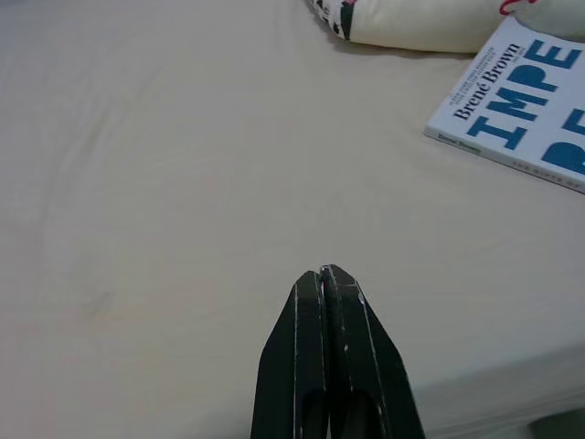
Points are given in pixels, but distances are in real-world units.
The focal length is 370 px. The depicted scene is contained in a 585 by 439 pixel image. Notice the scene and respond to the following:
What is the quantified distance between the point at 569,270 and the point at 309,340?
251mm

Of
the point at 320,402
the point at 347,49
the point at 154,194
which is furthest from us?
the point at 347,49

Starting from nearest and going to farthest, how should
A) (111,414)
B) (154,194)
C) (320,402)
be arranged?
(320,402), (111,414), (154,194)

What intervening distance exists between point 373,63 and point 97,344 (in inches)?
15.03

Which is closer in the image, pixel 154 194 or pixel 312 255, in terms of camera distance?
pixel 312 255

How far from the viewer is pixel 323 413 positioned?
0.213 feet

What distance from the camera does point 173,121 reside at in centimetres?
42.4

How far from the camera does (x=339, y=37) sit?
0.46 m

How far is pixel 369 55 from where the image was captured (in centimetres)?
42.9

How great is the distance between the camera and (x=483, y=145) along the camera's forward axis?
1.030 ft

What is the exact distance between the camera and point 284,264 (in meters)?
0.29

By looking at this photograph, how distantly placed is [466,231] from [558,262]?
6.0cm

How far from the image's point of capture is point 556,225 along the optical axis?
10.62 inches

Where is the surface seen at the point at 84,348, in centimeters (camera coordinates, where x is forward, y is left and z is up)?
(27.0, 15.3, -9.4)

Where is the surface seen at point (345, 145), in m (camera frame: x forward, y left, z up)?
(0.350, -0.047, 0.068)

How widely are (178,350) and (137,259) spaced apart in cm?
9.3

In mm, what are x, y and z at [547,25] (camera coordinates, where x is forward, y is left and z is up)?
(344, -233, 179)

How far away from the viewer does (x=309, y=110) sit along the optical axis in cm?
39.1

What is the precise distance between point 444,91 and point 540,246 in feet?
0.60

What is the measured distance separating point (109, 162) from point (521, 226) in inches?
15.41

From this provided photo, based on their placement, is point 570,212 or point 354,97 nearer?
point 570,212

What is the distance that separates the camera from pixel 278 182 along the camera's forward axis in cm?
33.9

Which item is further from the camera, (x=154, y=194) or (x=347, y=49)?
(x=347, y=49)
